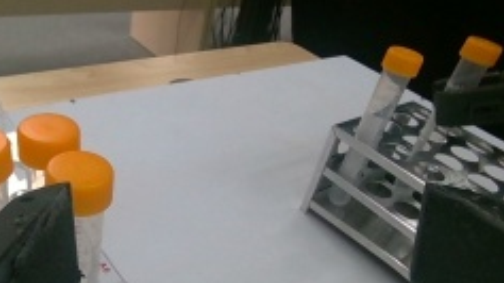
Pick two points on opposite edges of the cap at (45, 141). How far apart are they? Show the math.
True size ≈ 2.0 cm
Endpoints: (18, 141), (79, 141)
Apparent size = 79 - 18 = 61 px
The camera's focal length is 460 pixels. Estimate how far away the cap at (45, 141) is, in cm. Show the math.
Distance from the camera = focal length * true size / apparent size = 460 * 2.0 / 61 = 15.1 cm
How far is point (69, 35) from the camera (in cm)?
223.8
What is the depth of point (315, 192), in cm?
33.2
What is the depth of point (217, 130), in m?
0.42
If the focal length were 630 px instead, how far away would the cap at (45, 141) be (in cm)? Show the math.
Distance from the camera = focal length * true size / apparent size = 630 * 2.0 / 61 = 20.7 cm
